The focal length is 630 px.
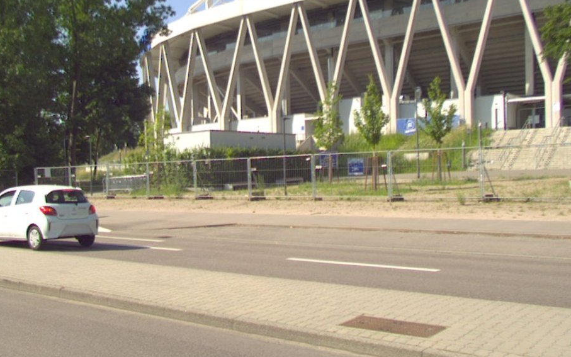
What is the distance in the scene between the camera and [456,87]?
76.1 meters

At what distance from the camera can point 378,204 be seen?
2521cm

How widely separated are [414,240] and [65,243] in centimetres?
834

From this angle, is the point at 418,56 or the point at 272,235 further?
the point at 418,56

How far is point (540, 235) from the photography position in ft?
50.5

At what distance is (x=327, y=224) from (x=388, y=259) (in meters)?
6.33

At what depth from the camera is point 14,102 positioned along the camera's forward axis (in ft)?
157

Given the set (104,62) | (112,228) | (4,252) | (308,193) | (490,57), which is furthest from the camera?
(490,57)

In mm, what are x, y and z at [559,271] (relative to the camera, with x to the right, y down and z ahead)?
(4475, 1487, 11116)

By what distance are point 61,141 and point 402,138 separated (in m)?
34.9

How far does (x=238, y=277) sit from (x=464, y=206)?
15100 mm

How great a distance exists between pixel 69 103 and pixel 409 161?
34016 mm

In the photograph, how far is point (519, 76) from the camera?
81610 millimetres

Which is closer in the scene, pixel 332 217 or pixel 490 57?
pixel 332 217

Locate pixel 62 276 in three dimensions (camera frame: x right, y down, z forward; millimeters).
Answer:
(-3383, 1444, 9171)

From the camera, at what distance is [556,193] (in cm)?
2650

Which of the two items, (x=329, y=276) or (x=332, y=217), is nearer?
(x=329, y=276)

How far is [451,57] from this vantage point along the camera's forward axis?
222 ft

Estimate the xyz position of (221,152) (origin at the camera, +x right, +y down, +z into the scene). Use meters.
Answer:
(-4.12, -1.64, 39.70)

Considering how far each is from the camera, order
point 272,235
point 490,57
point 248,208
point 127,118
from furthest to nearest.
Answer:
point 490,57, point 127,118, point 248,208, point 272,235

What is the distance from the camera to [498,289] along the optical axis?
8.98m

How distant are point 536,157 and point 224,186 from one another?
1113 inches

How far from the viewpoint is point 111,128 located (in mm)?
58470
